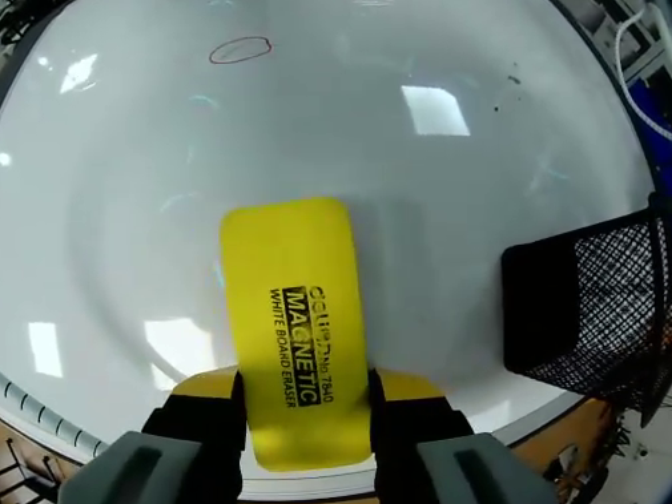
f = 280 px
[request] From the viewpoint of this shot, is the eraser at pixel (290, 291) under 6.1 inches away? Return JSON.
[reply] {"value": true}
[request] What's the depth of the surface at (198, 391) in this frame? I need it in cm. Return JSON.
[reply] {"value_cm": 8}
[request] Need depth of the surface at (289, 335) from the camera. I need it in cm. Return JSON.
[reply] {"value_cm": 9}
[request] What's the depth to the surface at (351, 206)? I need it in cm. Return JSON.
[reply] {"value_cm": 13}
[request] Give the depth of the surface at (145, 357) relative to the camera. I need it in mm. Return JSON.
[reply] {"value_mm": 111}
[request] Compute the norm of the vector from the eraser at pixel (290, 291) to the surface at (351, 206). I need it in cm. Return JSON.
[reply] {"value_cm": 6}
